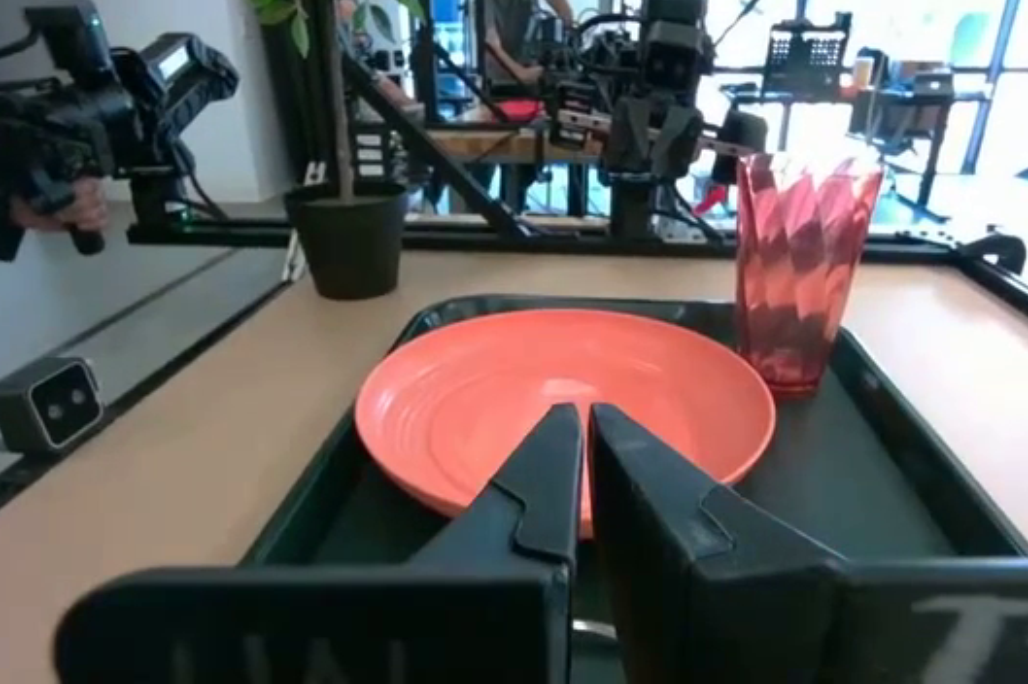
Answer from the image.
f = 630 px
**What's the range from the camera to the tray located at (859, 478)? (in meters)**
Around 0.369 m.

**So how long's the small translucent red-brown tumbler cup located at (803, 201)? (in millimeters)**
Maybe 162 mm.

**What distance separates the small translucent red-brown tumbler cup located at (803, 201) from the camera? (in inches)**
The depth is 15.9 in.

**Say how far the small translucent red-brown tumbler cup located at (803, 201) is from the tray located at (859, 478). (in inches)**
Best guess: 6.9 in.

